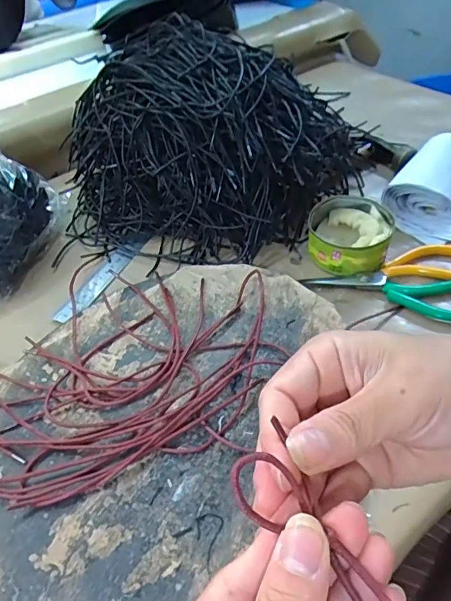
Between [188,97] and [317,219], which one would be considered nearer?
[188,97]

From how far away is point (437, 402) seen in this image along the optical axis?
17.4 centimetres

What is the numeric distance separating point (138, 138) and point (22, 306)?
0.203m

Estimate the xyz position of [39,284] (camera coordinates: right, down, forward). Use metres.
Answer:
(-0.194, -0.016, 0.477)

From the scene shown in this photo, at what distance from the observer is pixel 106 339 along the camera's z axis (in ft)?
1.329

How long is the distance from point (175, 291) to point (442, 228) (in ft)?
0.950

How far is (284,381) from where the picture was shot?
0.192 m

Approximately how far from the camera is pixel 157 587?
276mm

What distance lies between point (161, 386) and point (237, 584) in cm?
22.6

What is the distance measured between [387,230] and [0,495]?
1.302 feet

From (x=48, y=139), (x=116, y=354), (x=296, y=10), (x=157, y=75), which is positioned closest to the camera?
(x=116, y=354)

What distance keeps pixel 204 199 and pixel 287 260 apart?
107 mm

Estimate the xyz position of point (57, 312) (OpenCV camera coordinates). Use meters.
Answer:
(-0.163, 0.012, 0.446)

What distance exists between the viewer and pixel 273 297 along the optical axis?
427mm

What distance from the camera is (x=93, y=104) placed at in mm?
484

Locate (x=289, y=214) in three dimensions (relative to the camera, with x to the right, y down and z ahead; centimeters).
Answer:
(6.9, -9.2, 49.1)

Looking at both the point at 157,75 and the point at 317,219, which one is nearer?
the point at 157,75

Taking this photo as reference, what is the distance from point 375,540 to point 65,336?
12.82 inches

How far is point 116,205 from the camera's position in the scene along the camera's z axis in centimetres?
50.9

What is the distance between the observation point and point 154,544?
0.291 meters

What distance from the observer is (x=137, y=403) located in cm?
36.2

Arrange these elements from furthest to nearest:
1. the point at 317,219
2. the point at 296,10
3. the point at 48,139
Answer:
the point at 296,10 → the point at 48,139 → the point at 317,219

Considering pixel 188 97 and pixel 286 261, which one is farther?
pixel 286 261
